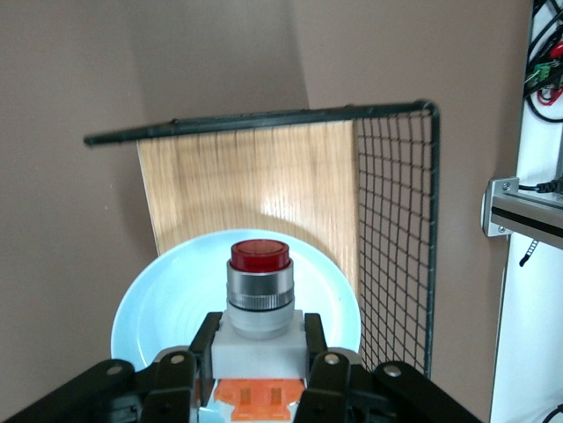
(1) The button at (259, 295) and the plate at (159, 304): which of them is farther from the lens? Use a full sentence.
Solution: Between the button at (259, 295) and the plate at (159, 304), the one lying at greater depth is the plate.
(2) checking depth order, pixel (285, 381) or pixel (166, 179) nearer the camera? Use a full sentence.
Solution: Out of pixel (285, 381) and pixel (166, 179), closest to the camera is pixel (285, 381).
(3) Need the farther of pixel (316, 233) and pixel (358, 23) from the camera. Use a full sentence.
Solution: Of pixel (316, 233) and pixel (358, 23), the one with the larger depth is pixel (358, 23).
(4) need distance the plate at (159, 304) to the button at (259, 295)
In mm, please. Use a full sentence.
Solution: Taking depth into account, the plate at (159, 304) and the button at (259, 295) are 151mm apart.
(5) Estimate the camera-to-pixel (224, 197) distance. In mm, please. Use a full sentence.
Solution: The camera is separated from pixel (224, 197) by 241mm.
